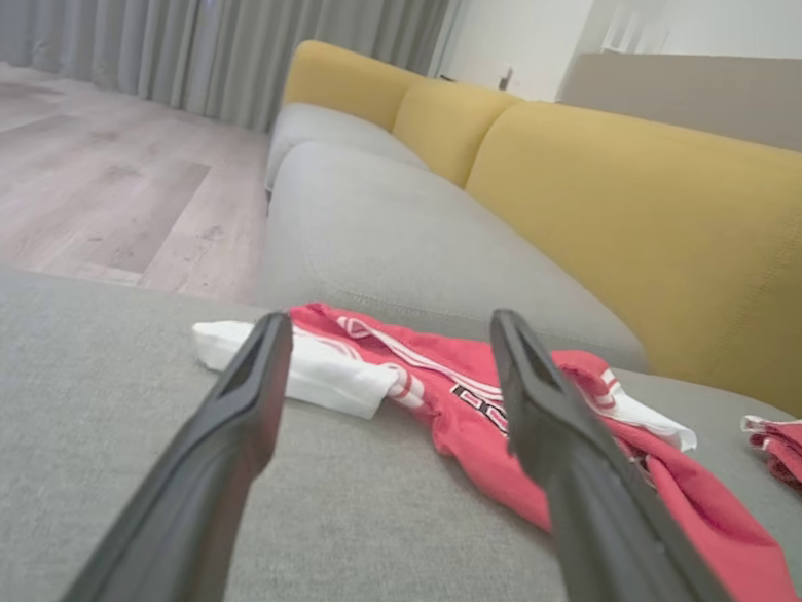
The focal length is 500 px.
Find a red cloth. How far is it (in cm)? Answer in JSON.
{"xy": [472, 417], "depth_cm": 30.9}
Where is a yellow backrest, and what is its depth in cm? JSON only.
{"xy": [728, 237], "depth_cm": 74.2}
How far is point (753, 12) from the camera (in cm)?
139.2
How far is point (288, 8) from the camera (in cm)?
320.9
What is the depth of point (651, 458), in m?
0.309
